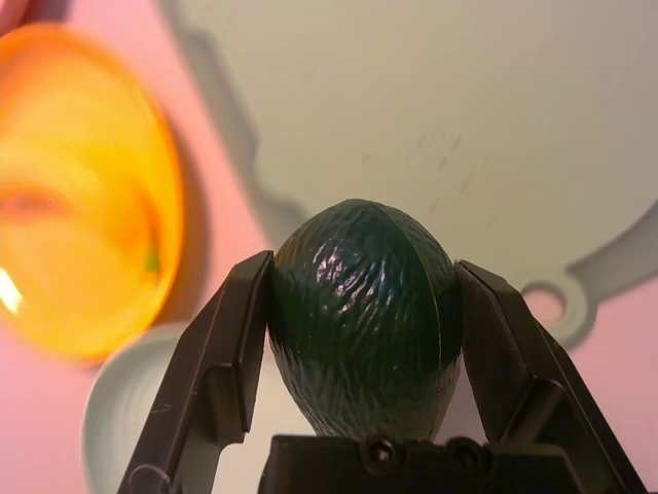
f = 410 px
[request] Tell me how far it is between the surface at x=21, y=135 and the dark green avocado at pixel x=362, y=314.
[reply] 281 millimetres
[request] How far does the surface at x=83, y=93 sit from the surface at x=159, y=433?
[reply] 246 millimetres
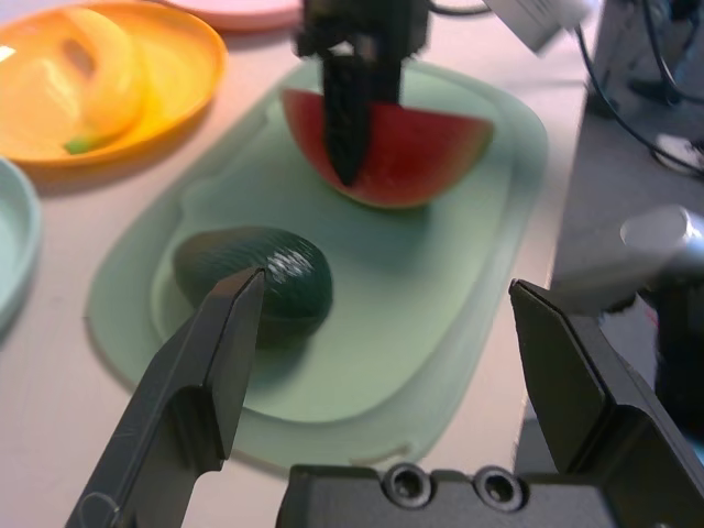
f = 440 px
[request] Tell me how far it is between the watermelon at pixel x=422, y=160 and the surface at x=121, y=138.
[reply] 225 millimetres
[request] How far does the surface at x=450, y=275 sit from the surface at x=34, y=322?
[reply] 239 millimetres
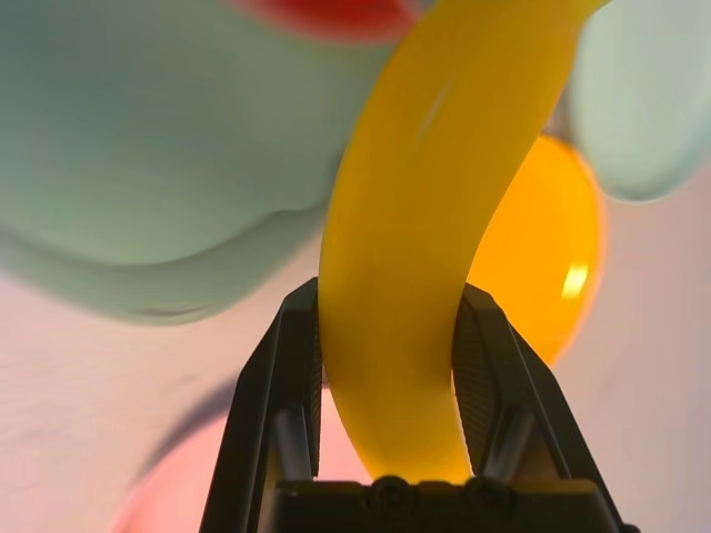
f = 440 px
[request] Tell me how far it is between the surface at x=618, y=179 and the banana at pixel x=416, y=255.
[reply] 295 millimetres
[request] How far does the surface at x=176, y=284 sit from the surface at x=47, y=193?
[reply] 66 millimetres
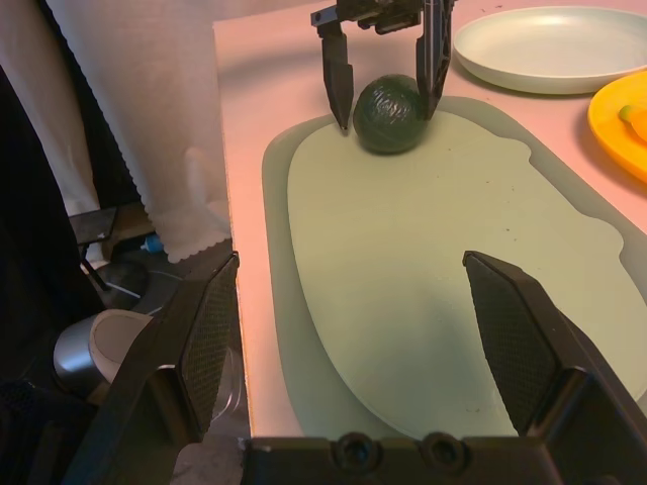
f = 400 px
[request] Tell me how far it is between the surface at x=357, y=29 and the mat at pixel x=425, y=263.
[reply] 405 millimetres
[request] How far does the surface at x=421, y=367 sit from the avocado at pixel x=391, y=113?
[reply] 189 millimetres
